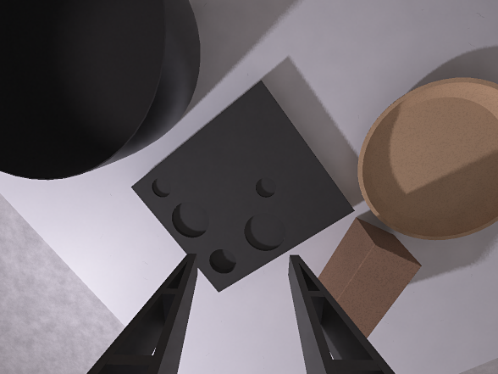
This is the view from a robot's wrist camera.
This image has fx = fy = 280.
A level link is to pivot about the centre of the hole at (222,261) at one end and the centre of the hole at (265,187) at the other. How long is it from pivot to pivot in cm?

11 centimetres

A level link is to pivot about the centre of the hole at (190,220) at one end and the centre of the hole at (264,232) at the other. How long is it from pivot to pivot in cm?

9 centimetres

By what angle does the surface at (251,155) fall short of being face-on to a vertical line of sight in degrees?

0 degrees

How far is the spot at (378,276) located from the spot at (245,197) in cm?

16 centimetres

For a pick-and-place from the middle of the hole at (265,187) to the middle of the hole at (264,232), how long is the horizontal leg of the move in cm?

6 centimetres

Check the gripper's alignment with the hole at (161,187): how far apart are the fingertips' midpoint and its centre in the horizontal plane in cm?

13 centimetres

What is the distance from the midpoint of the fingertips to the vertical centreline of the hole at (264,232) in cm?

8 centimetres

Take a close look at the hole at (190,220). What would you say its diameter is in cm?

5 centimetres

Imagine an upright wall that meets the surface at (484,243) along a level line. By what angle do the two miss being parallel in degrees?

90 degrees

